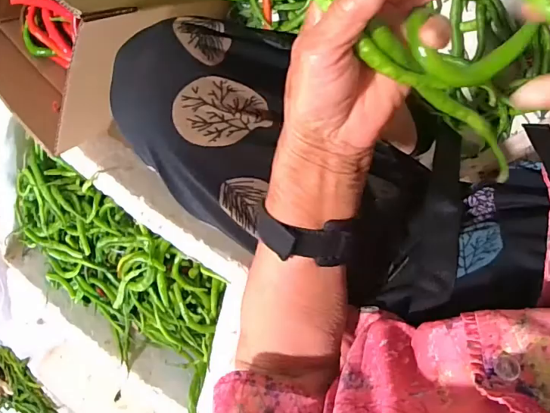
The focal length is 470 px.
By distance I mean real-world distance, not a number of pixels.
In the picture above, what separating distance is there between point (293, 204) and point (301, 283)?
5.8 cm

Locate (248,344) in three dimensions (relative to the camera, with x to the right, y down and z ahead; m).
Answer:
(-0.026, 0.106, 0.353)

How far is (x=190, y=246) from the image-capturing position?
0.63 m

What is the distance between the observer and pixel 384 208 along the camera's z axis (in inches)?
13.46

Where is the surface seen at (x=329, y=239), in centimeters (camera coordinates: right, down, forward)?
(3.5, 2.2, 30.8)

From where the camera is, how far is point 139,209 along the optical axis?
643mm

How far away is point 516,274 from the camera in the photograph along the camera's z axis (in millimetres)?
311

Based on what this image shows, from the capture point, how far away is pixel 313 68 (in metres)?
0.24

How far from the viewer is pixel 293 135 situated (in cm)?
27.6

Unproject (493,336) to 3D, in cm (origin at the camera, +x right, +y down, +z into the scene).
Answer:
(11.4, 7.5, 22.8)

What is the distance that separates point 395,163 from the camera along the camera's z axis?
400mm

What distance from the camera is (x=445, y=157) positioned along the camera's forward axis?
1.386 feet

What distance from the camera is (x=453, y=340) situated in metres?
0.25
